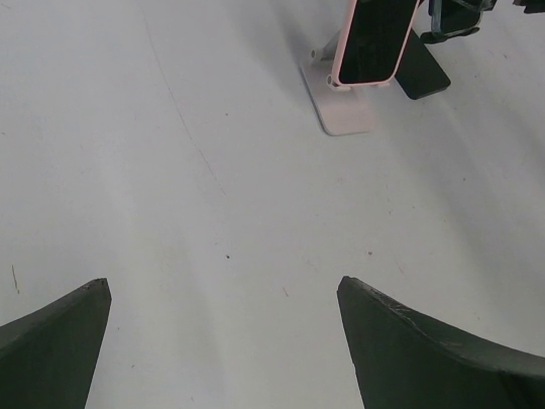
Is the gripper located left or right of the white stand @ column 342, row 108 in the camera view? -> left
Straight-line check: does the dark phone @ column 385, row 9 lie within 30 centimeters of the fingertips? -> no
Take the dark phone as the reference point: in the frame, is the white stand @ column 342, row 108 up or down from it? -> down
